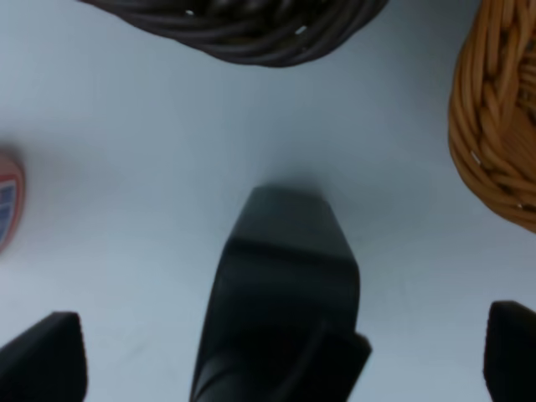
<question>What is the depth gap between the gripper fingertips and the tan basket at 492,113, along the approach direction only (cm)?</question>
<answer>5.4 centimetres in the pointing direction.</answer>
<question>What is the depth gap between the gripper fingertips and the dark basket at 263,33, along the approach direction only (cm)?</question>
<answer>5.2 centimetres in the pointing direction.</answer>
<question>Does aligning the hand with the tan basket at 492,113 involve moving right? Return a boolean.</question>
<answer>True</answer>
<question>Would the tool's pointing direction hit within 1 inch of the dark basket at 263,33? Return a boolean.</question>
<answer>False</answer>
